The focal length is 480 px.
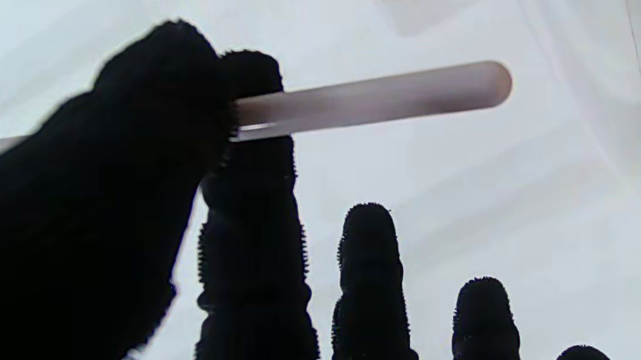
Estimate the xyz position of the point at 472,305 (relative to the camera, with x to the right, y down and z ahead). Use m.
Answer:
(0.045, 0.037, 0.138)

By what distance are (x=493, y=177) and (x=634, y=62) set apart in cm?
17.6

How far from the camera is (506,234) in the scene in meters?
0.509

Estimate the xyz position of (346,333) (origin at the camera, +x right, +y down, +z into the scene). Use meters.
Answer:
(0.007, 0.040, 0.127)

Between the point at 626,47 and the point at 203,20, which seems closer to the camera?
the point at 626,47

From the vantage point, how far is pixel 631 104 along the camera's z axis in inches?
17.81

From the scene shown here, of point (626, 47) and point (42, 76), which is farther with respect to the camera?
point (42, 76)

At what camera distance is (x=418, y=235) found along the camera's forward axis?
53.6cm

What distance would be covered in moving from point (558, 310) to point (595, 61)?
265 millimetres

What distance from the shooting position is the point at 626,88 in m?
0.452

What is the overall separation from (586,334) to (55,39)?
2.217 feet

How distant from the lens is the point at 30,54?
0.580m

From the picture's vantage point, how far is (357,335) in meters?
0.125

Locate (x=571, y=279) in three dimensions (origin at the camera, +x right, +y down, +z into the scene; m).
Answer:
(0.270, 0.107, 0.494)

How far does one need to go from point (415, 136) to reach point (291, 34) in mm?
171

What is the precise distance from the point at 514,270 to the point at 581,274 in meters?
0.069

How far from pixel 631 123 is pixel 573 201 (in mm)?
96

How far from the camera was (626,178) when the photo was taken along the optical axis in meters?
0.464

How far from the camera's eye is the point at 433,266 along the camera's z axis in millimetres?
538

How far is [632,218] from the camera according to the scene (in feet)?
1.532

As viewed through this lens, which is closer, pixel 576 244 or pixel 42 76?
pixel 576 244
